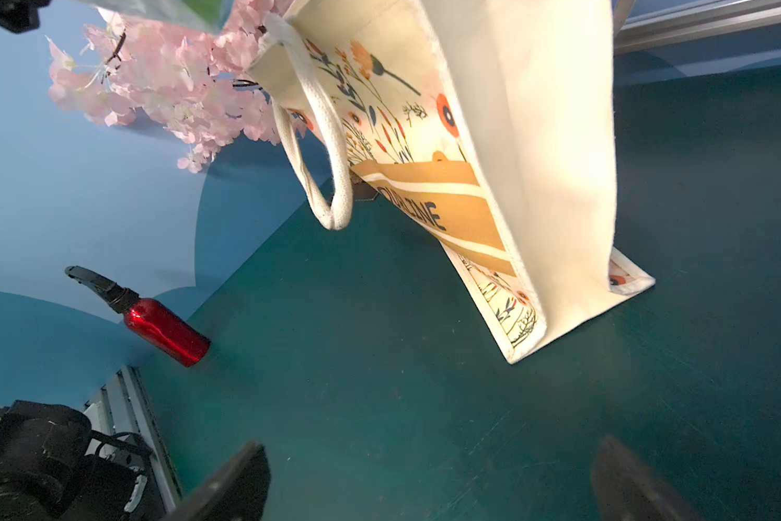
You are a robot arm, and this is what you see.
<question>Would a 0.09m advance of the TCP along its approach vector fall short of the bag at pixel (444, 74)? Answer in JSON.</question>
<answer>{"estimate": true}</answer>
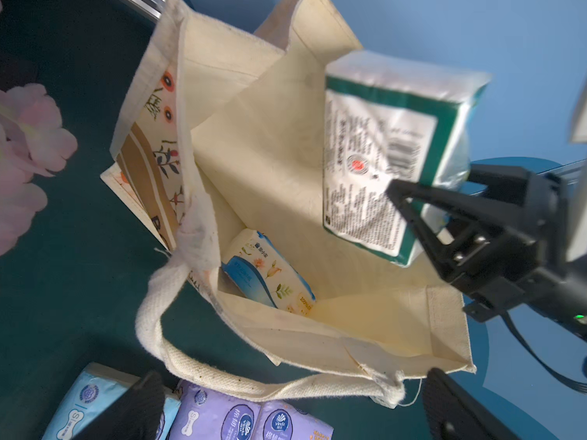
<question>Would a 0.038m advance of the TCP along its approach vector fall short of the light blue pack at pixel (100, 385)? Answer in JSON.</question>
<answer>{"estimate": true}</answer>
